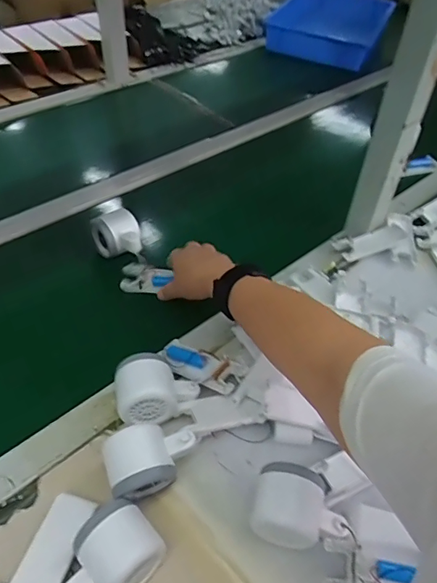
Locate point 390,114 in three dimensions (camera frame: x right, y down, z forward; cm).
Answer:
(20.5, -21.1, 55.5)

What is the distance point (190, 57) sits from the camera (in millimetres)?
1080

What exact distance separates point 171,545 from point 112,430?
0.125 m

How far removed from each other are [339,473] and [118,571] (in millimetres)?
219

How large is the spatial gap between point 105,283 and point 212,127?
0.421 meters

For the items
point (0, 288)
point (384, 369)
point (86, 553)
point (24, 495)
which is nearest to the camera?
point (384, 369)

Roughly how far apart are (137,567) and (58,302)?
0.374m

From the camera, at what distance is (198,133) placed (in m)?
0.895

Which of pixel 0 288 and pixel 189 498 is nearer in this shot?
pixel 189 498

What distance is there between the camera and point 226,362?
50.8 centimetres

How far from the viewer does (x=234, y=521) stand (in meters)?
0.427

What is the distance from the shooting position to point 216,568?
400 millimetres

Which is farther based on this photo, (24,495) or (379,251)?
(379,251)

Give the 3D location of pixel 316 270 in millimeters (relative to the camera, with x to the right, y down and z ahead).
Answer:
(132, -29, 630)

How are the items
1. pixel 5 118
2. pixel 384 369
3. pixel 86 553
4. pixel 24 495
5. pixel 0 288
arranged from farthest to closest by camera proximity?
pixel 5 118, pixel 0 288, pixel 24 495, pixel 86 553, pixel 384 369

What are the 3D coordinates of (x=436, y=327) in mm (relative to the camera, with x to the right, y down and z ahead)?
(260, 42, 556)

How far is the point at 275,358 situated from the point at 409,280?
27.9 centimetres

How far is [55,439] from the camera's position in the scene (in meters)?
0.472

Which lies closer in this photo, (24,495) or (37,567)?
(37,567)

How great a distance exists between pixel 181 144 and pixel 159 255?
292 millimetres

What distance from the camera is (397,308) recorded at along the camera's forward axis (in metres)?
0.580

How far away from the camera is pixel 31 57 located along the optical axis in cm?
95.1

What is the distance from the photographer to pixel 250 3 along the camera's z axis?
118.0 cm
